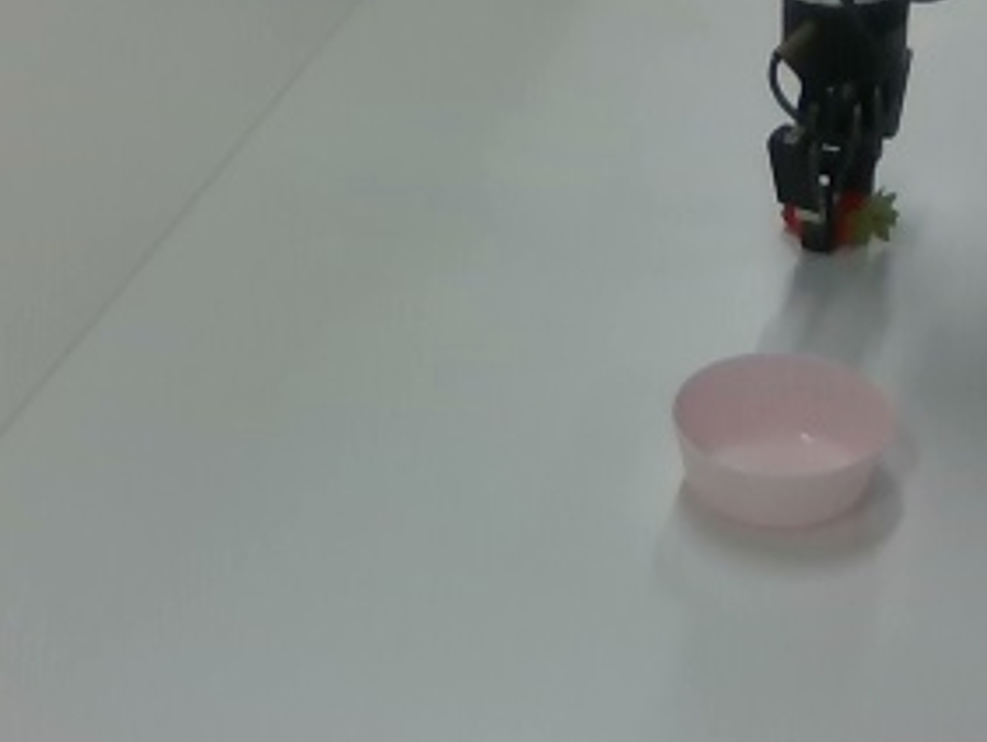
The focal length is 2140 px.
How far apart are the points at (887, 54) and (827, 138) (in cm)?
6.5
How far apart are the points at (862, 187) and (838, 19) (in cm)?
16.3
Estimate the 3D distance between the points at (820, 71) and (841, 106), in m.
0.034
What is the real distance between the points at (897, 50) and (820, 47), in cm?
4.9
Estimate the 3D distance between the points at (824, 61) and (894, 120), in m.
0.121
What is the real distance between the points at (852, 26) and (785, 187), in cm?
11.1
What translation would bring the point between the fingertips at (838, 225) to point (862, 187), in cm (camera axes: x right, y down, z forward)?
1.6, -2.5, 0.1
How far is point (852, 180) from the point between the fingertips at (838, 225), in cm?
3.2
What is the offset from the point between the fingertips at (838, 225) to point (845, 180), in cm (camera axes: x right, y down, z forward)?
0.6, -3.1, 0.7
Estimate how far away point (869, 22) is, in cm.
125.9
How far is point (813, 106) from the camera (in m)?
1.303
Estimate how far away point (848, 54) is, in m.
1.271
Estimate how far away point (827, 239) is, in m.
1.362
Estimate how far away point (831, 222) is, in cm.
135.3
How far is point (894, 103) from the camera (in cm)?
136.8
